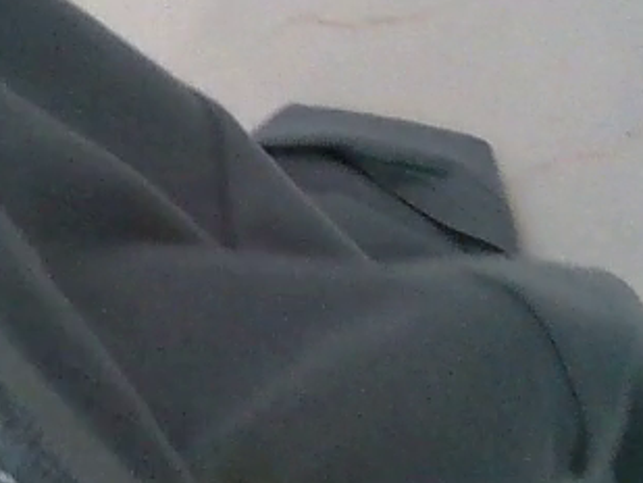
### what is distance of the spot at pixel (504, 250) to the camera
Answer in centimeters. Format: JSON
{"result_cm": 32.5}

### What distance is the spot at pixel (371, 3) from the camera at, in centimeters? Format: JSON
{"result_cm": 41.2}

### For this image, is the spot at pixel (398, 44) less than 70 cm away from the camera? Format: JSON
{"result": true}

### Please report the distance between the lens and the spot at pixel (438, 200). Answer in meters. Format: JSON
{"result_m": 0.342}

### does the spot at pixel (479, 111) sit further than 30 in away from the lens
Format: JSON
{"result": false}

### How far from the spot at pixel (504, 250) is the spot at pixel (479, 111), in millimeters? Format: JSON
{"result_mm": 70}

